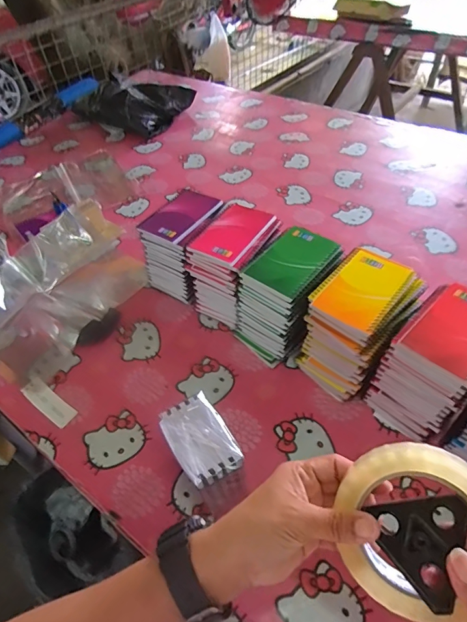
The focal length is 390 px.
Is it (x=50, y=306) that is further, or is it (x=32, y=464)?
(x=32, y=464)

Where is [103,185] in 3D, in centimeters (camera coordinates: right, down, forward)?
(-34.0, -32.7, 101.2)

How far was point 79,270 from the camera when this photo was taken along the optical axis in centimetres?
78.8

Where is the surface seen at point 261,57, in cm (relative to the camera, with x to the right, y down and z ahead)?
(15.3, -139.2, 213.9)

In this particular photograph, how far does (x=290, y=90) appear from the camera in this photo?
7.961 ft

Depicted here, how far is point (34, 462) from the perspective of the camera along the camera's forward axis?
45.81 inches

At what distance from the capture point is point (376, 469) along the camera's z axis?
273mm

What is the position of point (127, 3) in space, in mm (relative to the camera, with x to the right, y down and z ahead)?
(-401, -1163, 1455)

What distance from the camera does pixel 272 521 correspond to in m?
0.273

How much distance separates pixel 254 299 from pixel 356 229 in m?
0.385

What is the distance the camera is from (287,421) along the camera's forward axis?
1.822ft

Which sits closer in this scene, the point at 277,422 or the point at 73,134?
the point at 277,422

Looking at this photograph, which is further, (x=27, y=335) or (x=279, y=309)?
(x=27, y=335)

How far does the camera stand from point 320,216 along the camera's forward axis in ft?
2.816

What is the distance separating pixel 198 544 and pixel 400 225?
0.742m

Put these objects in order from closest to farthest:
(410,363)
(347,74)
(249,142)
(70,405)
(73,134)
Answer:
(410,363)
(70,405)
(249,142)
(73,134)
(347,74)

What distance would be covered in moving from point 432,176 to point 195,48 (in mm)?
1318

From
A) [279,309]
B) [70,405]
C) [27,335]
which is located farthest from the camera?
[27,335]

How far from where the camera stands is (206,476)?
391 millimetres

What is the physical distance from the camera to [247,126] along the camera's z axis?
1.173 m

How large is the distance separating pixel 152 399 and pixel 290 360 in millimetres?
221

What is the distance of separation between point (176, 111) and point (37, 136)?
453 mm

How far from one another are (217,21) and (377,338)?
1.816 m
